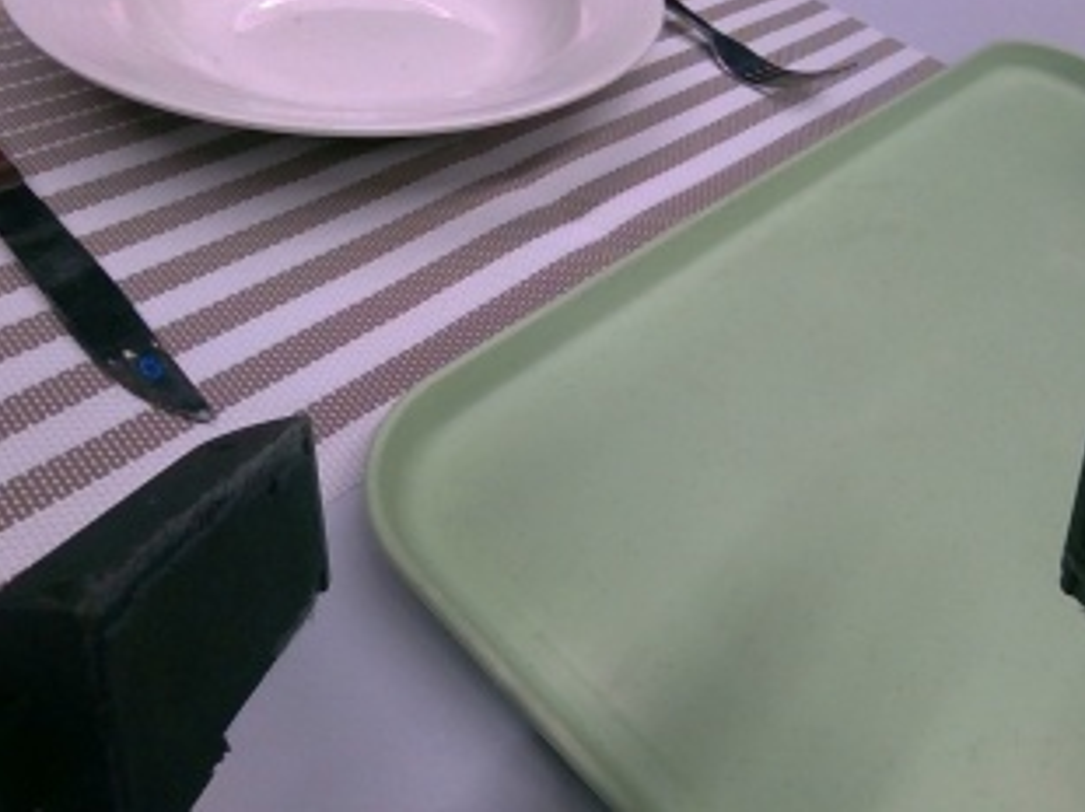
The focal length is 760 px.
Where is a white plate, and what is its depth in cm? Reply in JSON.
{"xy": [288, 50], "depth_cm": 26.9}
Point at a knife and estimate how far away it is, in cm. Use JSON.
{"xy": [110, 330], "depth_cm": 18.7}
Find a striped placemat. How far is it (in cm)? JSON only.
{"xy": [320, 260], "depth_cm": 21.5}
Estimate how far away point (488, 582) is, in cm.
15.8
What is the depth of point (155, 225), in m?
0.21
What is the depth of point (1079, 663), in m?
0.17
